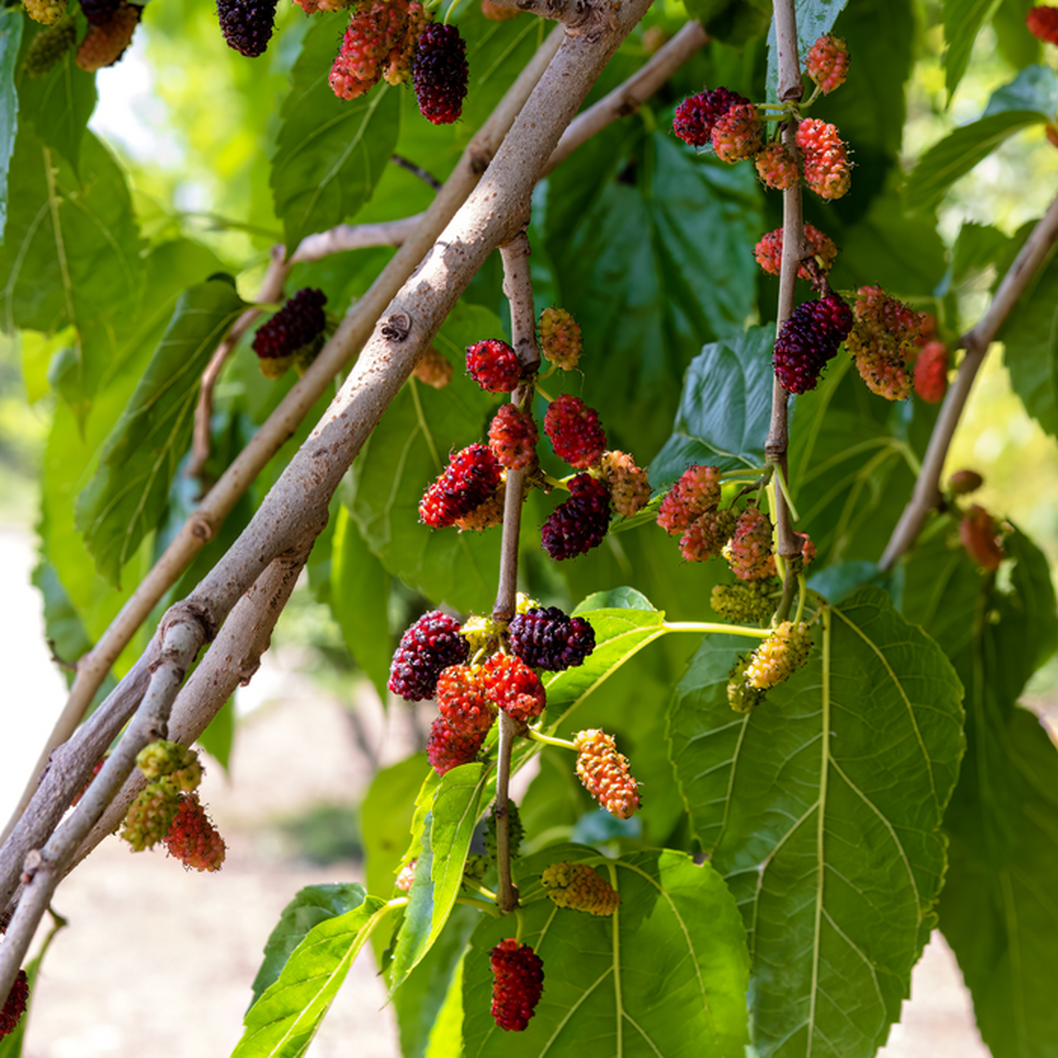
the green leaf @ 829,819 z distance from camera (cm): 40
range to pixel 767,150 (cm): 33
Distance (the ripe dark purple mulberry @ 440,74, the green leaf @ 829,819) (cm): 20
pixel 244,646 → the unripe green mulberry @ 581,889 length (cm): 11
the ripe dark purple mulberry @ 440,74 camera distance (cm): 35
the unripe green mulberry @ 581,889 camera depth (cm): 37
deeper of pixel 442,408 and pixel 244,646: pixel 442,408
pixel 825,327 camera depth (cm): 33
